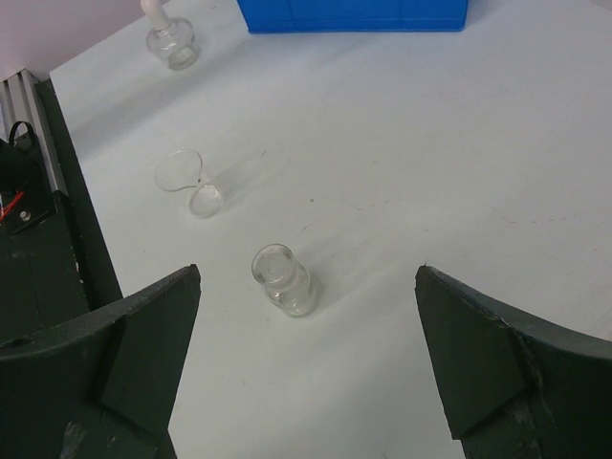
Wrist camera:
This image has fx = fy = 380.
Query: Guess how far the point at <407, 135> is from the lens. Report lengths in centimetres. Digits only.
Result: 45.1
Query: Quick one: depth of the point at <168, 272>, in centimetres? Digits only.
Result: 44.2
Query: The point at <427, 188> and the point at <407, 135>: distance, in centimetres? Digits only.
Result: 8.0
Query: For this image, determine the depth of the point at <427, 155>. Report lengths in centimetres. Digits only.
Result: 43.2
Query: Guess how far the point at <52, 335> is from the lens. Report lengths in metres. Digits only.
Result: 0.081
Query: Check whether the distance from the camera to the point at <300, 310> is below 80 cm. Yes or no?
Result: Yes.
